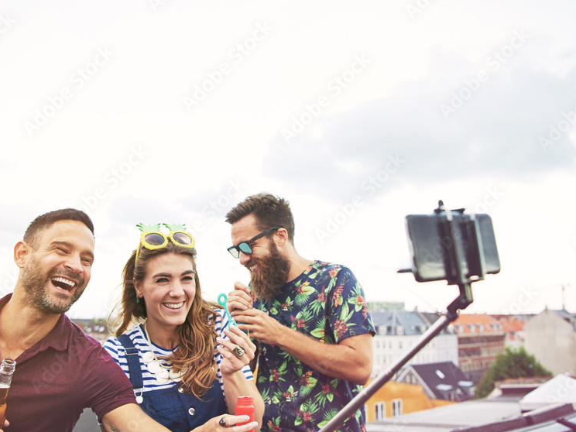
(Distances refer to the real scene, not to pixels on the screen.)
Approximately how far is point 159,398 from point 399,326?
636 inches

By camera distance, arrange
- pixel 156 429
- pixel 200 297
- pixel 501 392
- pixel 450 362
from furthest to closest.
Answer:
1. pixel 450 362
2. pixel 501 392
3. pixel 200 297
4. pixel 156 429

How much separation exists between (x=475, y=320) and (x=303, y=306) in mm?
23488

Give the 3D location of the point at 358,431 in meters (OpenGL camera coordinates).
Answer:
(0.34, -1.03, -2.32)

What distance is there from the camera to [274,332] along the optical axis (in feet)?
7.34

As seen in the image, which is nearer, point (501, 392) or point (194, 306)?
point (194, 306)

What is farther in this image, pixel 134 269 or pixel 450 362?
pixel 450 362

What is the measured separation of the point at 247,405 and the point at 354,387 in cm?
72

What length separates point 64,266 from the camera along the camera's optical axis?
81.2 inches

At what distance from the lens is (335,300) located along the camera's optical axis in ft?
7.93

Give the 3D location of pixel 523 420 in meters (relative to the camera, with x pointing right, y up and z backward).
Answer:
(2.18, -1.89, -4.57)

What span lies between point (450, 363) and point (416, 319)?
330cm

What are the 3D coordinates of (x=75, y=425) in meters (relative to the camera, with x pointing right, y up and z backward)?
(-0.97, -0.95, -2.18)

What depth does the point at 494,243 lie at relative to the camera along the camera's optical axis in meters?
1.46

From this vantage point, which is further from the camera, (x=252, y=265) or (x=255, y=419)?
(x=252, y=265)

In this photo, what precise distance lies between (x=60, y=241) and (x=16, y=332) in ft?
1.39

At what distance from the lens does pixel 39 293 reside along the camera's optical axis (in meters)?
2.04

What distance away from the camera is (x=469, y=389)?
23089mm

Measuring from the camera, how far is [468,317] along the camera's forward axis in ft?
72.5

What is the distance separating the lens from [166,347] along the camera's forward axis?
7.33 feet

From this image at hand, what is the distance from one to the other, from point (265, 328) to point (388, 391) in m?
13.5

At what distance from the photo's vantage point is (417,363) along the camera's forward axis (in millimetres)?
18848

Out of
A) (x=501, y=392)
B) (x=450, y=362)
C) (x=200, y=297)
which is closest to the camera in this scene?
(x=200, y=297)
